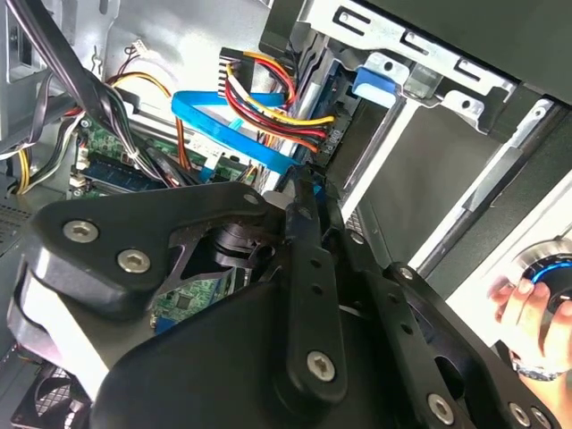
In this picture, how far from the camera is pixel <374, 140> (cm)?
approx. 15.5 centimetres

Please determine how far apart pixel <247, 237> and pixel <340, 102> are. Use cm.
approx. 7.3 centimetres

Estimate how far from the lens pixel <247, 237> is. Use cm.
approx. 11.0 centimetres

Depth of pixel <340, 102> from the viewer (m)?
approx. 0.146 metres

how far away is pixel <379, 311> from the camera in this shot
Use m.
approx. 0.086 metres

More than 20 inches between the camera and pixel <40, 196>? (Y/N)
N

